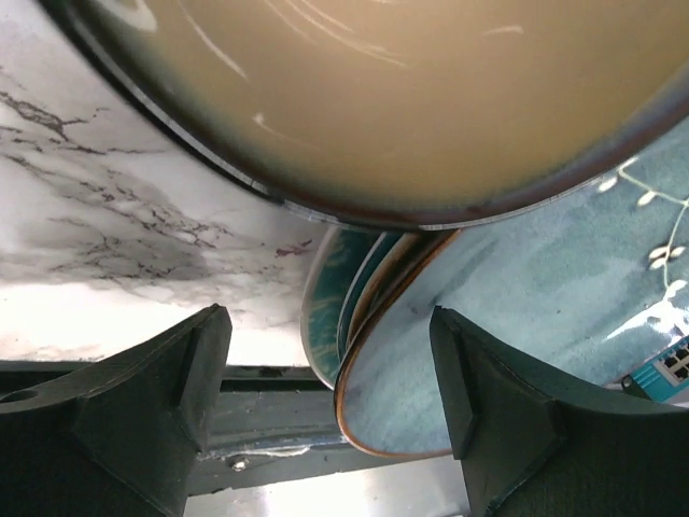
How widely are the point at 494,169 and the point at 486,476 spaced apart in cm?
6.6

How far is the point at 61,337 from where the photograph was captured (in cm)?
15.6

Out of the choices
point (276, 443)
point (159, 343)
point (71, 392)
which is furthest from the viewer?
point (276, 443)

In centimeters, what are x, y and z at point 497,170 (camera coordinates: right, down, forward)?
(2.8, -1.7, 7.9)

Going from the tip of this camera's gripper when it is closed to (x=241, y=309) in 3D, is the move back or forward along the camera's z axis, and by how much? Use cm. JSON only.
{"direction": "forward", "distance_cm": 3.0}

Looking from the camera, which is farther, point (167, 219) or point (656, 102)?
point (167, 219)

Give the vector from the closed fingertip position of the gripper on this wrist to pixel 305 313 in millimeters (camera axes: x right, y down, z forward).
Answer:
(-9, 0, 7)

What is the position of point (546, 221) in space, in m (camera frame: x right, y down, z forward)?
(0.066, -0.014, 0.141)

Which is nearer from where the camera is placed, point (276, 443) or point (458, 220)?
point (458, 220)

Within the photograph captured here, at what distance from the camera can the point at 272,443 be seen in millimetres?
279

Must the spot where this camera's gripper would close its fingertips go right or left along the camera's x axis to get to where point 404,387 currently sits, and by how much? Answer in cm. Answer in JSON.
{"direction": "right", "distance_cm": 3.0}

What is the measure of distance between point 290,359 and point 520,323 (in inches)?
4.46

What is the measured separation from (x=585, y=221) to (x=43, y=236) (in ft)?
0.580

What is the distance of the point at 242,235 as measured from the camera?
0.496 ft

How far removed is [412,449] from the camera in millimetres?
210

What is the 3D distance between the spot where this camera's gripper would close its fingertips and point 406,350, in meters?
0.033

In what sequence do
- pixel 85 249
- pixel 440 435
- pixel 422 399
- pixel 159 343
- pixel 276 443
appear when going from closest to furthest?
pixel 159 343 < pixel 85 249 < pixel 422 399 < pixel 440 435 < pixel 276 443

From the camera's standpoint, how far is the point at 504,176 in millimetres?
79

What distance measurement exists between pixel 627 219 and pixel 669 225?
0.102ft

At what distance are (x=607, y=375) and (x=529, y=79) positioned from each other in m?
0.222

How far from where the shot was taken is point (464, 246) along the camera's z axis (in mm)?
130

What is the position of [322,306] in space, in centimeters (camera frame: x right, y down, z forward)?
(-0.9, 1.5, 15.4)

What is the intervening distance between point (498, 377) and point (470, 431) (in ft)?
0.085

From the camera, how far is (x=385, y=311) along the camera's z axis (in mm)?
123

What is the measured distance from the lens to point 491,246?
139 millimetres

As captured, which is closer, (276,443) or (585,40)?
(585,40)

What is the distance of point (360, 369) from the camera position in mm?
142
